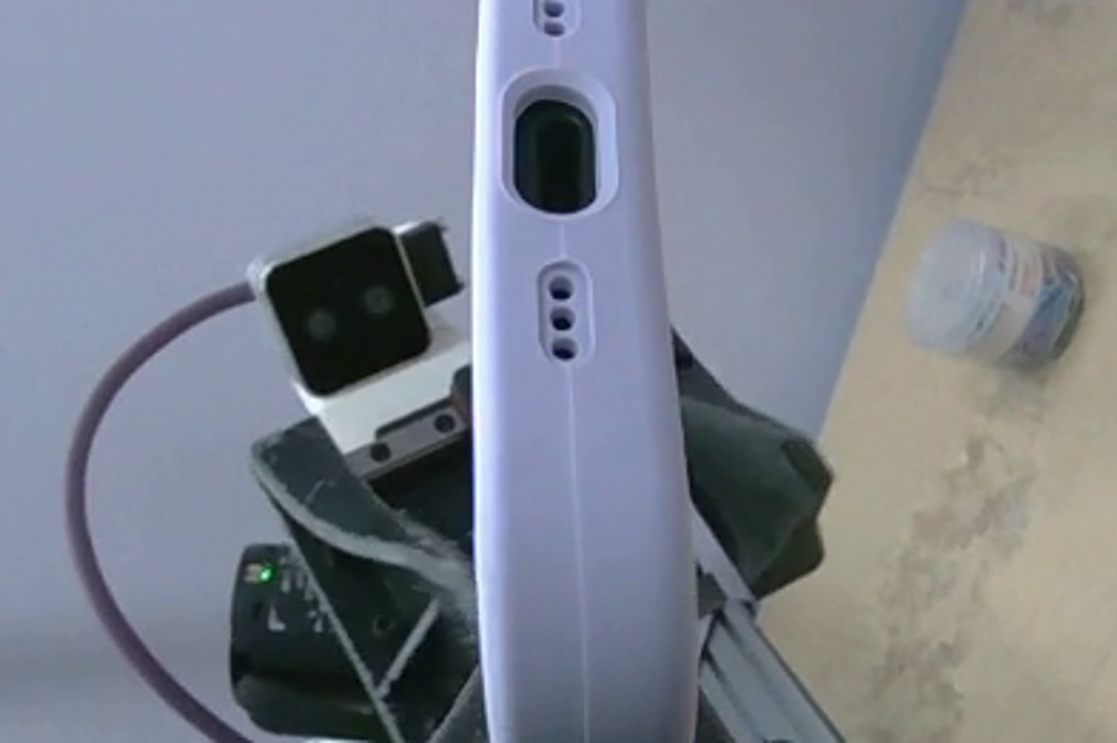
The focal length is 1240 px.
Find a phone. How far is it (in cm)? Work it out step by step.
Position in the image: (582, 522)
Edge pixels: (474, 442), (679, 432)
Size in pixels = √((679 − 474)² + (442 − 432)²) = 205 px
True size ≈ 1.3 cm
Depth = focal length × true size / size in pixels = 1240 × 1.3 / 205 = 7.9 cm
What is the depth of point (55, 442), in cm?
72.8
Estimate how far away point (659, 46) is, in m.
0.71
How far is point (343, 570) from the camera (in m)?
0.32
